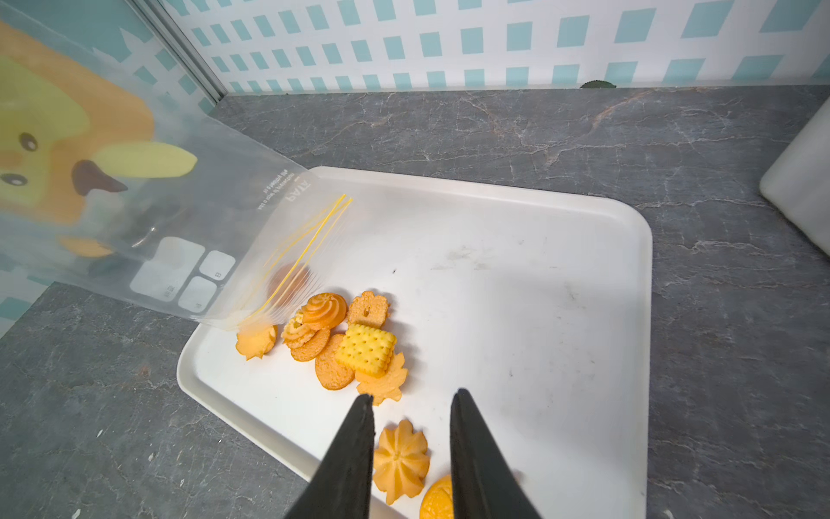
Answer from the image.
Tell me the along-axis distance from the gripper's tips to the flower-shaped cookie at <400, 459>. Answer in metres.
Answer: approx. 0.056 m
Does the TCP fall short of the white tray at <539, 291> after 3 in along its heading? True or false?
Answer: true
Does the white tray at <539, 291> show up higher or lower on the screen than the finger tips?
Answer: higher
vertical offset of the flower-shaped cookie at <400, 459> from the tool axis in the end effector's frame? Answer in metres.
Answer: 0.120 m down
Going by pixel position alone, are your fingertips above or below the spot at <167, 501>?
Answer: above
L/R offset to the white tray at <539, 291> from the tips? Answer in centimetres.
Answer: 10.8 cm to the right
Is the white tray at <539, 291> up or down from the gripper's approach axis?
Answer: down
